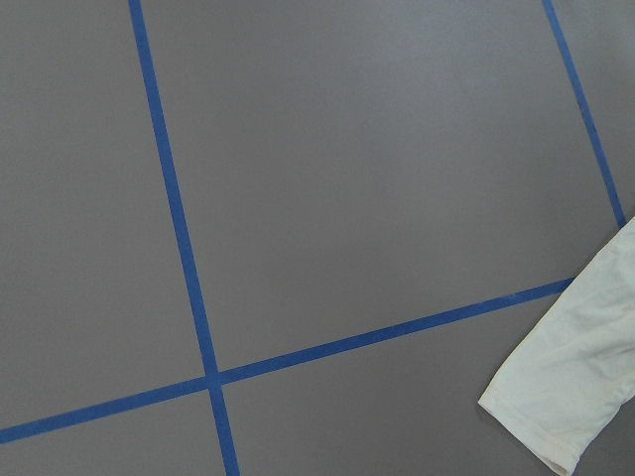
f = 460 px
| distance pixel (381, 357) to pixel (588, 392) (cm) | 18.7 |
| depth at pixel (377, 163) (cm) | 40.8 |
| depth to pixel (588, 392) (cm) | 39.9 |
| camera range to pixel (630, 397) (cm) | 40.5 |
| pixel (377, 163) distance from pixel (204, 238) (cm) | 16.2 |
